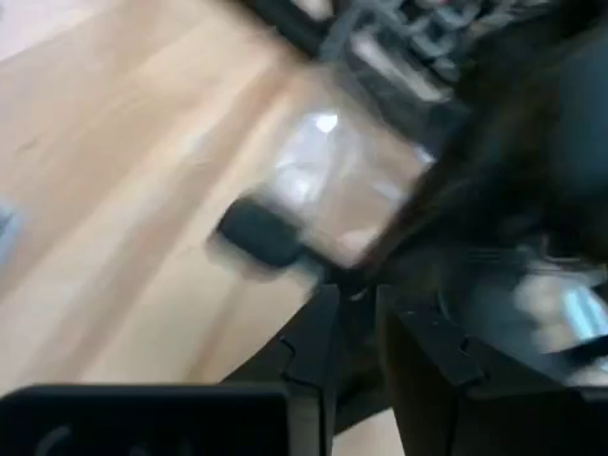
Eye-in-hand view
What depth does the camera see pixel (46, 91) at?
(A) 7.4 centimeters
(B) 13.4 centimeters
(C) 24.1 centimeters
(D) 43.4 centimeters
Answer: C
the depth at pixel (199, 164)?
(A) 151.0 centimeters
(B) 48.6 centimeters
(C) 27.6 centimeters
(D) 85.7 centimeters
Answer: C
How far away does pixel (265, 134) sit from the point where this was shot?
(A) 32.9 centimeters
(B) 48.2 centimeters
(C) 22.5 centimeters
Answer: A
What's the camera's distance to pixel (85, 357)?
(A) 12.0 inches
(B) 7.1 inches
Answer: B
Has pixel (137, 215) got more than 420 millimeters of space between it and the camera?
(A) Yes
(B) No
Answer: B
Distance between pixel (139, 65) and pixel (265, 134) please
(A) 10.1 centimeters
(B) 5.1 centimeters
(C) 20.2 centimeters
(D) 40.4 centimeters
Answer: A
